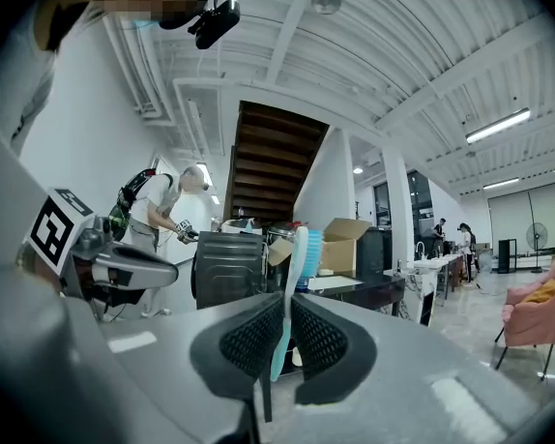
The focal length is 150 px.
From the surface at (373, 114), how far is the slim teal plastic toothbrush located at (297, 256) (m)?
roughly 2.454 metres

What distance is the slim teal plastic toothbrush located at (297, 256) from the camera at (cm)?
Close to 9.6 centimetres.

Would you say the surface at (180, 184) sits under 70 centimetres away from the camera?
no

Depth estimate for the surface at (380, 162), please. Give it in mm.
Approximately 5136 millimetres.

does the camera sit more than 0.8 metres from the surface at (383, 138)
yes

